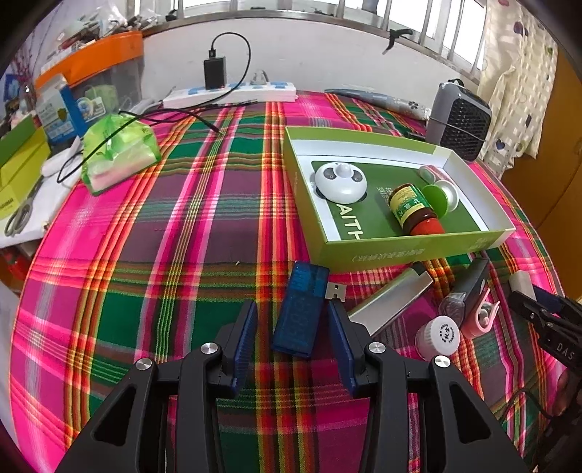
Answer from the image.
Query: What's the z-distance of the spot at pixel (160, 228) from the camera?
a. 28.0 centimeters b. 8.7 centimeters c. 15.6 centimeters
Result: c. 15.6 centimeters
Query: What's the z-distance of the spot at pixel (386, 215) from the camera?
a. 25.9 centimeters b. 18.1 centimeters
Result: b. 18.1 centimeters
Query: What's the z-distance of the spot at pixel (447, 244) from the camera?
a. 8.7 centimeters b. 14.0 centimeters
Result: b. 14.0 centimeters
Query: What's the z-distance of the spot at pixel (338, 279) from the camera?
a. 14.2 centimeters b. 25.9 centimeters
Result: a. 14.2 centimeters
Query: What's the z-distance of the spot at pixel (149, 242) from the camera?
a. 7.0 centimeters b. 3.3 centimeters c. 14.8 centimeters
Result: c. 14.8 centimeters
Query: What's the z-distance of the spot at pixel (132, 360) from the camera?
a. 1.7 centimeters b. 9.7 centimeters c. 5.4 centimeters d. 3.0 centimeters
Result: b. 9.7 centimeters
